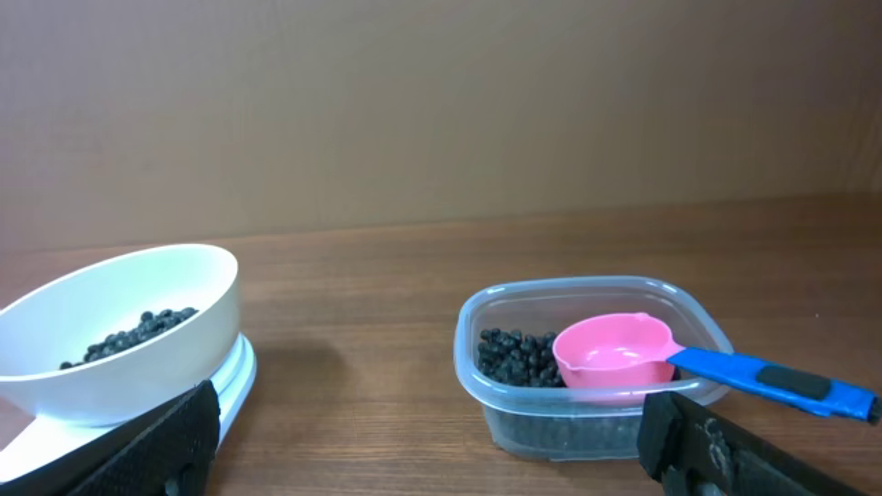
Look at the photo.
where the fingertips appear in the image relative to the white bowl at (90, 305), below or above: below
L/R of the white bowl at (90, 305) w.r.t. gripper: left
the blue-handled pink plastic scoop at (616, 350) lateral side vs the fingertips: right
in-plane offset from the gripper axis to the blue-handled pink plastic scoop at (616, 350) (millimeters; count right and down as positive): (118, 113)
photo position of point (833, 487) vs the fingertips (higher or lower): lower
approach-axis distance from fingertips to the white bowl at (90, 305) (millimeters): 240
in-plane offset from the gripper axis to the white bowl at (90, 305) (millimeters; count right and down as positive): (-289, 125)
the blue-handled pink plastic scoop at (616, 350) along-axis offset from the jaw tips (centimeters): 16.8
